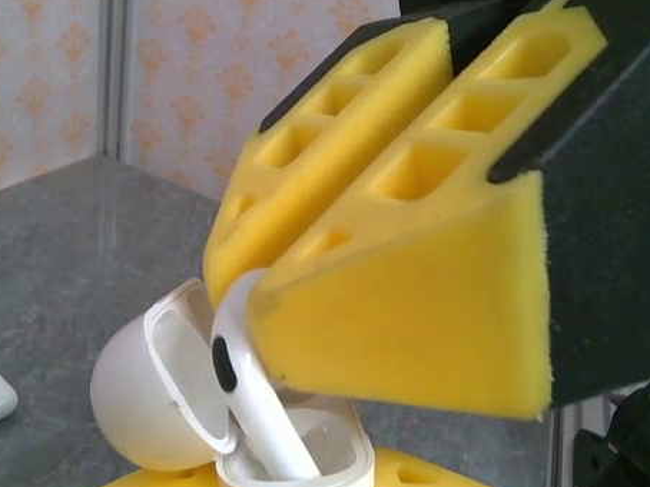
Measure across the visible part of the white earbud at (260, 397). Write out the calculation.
Actual size ≈ 2.6 cm
Edge pixels: (230, 289), (283, 480)
Size in the image = √((283 - 230)² + (480 - 289)²) = 198 px
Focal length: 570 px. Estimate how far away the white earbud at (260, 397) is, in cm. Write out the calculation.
Distance = focal length × actual size / size in the image = 570 × 2.6 / 198 = 7.5 cm
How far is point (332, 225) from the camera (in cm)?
7.4
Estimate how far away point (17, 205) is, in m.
0.70
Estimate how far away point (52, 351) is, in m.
0.50
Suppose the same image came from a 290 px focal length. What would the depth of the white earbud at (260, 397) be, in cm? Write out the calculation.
Distance = focal length × actual size / size in the image = 290 × 2.6 / 198 = 3.8 cm
